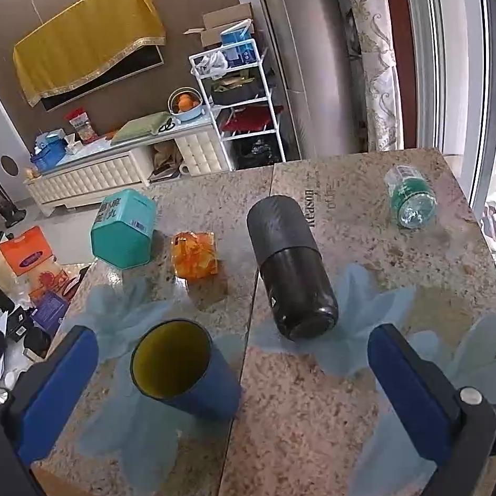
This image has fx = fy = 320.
Operator: Horizontally in the photo, is the path from the teal box seen at (x=121, y=231) to the black bottle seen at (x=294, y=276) to the right or to the left?
Robot: Right.
Operator: The black bottle wider than 5.4 cm?
Robot: Yes.
